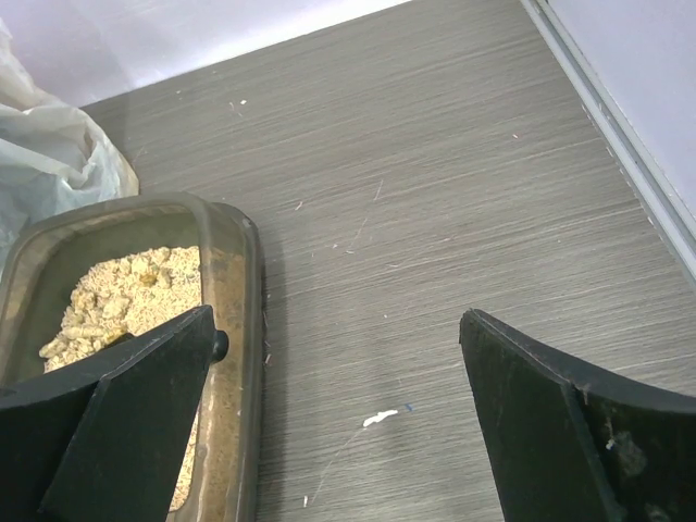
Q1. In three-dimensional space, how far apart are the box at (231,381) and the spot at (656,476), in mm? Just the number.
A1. 299

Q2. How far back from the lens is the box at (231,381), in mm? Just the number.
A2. 323

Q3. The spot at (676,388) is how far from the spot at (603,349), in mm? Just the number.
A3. 55

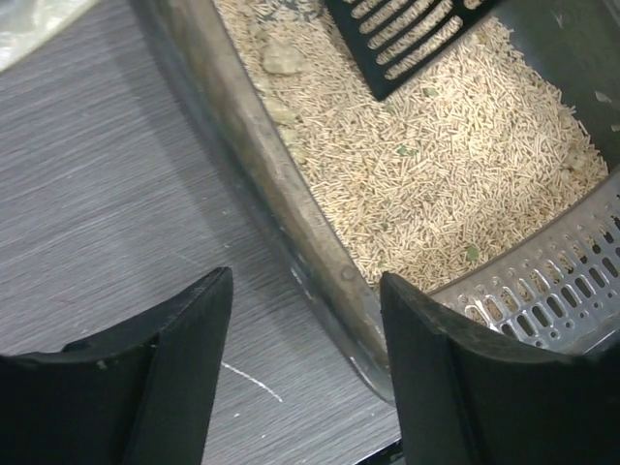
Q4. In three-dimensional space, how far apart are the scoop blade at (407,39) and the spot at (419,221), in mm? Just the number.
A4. 115

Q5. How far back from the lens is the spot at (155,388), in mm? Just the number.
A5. 76

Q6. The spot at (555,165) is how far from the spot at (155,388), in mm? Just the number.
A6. 295

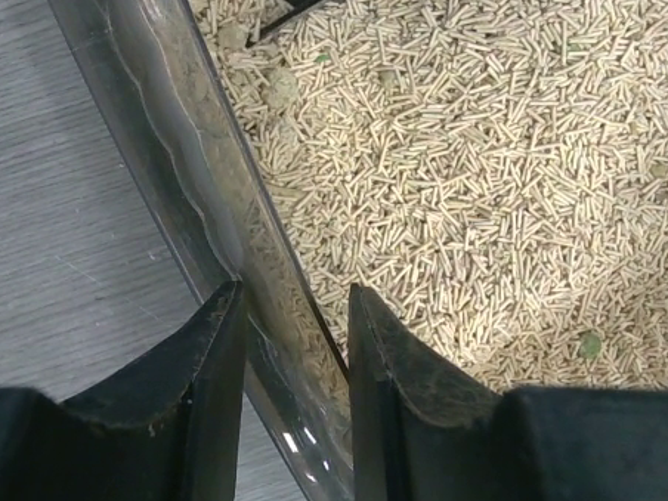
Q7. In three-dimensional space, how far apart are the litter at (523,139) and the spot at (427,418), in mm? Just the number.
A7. 165

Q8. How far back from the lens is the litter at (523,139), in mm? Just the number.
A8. 208

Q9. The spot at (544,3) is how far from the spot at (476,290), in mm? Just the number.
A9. 103

